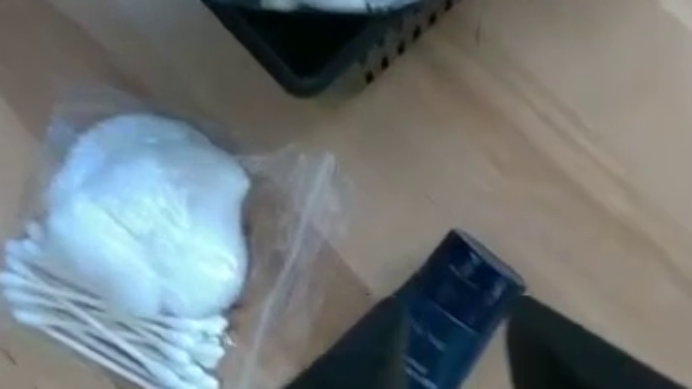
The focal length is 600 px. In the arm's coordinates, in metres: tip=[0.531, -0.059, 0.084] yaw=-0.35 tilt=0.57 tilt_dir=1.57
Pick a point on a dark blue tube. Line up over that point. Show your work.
Dark blue tube: pixel (456, 292)
Spot straight below the gripper: (493, 318)
Offset right in the image: about -0.010 m
Offset up in the image: about 0.007 m
Image right, in the arm's axes = (cos(yaw), sin(yaw)) = (cos(-0.35), sin(-0.35)) = (0.939, -0.343)
Image up, in the arm's axes = (-sin(yaw), cos(yaw)) = (0.343, 0.939)
Move = offset right * image right + offset up * image up = -0.010 * (0.939, -0.343) + 0.007 * (0.343, 0.939) = (-0.007, 0.010) m
Goal = tip + move = (0.531, -0.059) + (-0.007, 0.010) = (0.524, -0.049) m
Distance to move = sqrt((-0.007)^2 + 0.010^2) = 0.012 m
Lined up to begin with (within 0.02 m)? 0.012 < 0.02, so yes
